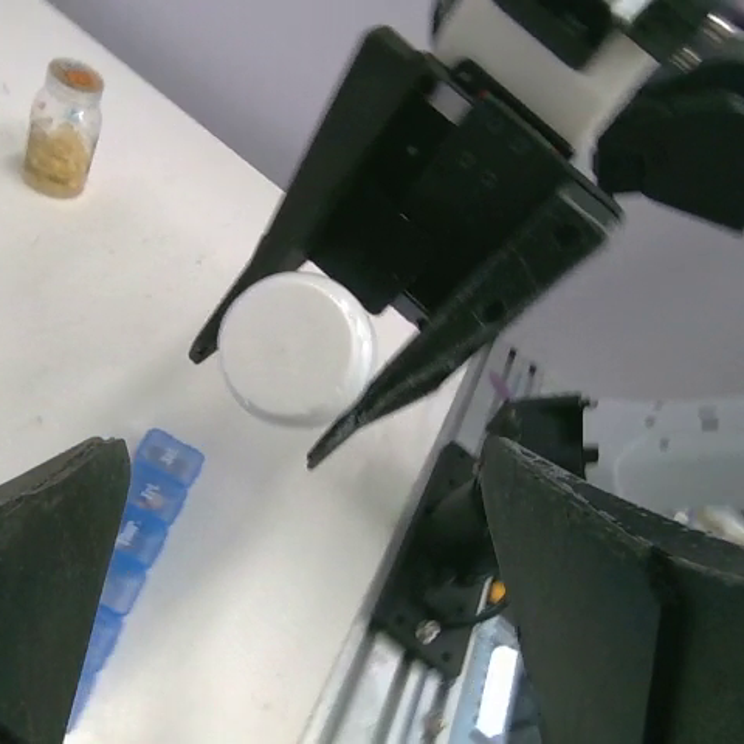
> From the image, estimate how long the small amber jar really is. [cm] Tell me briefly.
10.1 cm.
